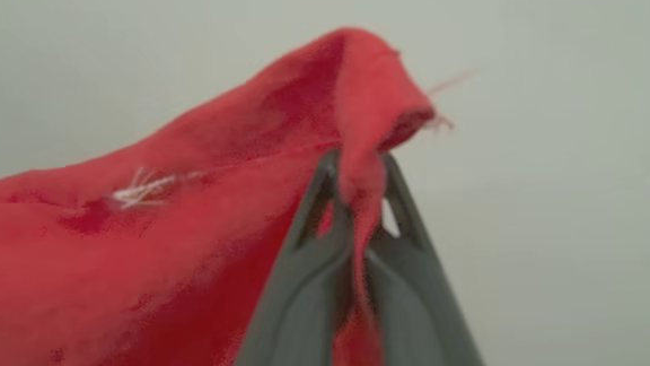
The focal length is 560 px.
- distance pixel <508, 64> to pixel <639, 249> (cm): 13.2
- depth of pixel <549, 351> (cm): 35.6
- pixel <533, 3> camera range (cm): 29.2
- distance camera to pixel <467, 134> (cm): 32.8
